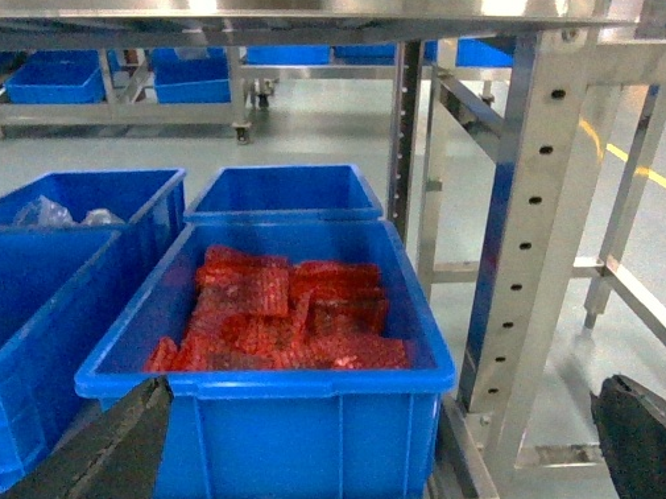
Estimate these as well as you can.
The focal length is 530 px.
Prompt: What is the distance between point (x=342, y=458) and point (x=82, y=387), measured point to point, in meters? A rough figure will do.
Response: 0.25 m

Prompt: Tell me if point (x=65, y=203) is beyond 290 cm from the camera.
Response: no

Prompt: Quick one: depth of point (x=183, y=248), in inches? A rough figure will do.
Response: 32 in

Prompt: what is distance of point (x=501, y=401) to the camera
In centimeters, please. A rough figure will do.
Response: 64 cm

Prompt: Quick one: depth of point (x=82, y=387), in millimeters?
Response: 466 mm

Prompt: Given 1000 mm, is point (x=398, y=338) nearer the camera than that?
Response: yes

